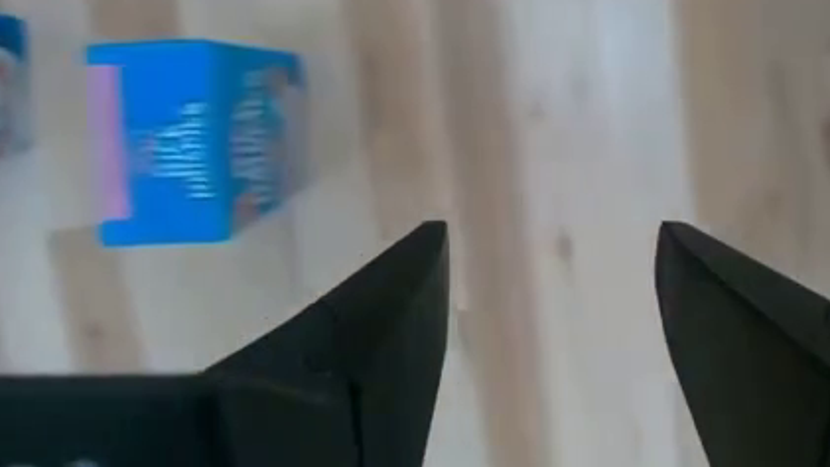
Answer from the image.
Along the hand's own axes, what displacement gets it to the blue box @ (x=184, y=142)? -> 119 mm to the left, 22 mm down and 110 mm forward
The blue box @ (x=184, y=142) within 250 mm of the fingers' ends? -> Yes
